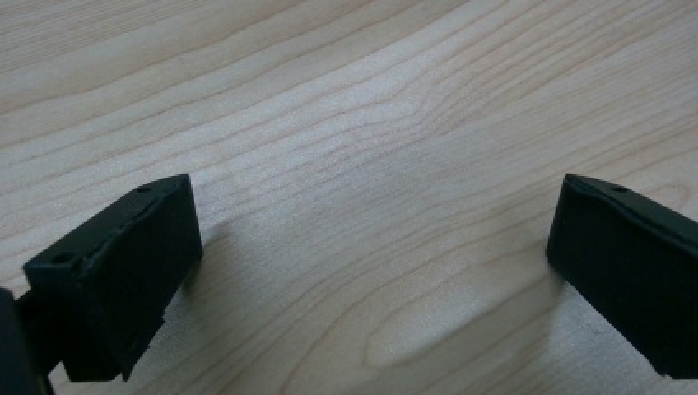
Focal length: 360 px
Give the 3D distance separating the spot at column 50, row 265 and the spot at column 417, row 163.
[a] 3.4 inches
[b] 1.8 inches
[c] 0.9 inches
a
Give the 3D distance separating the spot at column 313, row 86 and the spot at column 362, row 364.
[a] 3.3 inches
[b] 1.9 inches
a
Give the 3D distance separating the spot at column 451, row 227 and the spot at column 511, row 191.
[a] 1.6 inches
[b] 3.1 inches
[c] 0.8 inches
c
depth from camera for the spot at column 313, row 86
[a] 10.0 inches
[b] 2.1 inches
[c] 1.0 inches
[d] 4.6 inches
d
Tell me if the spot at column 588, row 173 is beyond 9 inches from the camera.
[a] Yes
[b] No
b
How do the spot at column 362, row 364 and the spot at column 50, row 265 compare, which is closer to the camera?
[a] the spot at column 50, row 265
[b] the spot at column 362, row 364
a
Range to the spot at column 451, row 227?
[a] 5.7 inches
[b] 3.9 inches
b
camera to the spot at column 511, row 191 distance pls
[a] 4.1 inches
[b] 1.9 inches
a
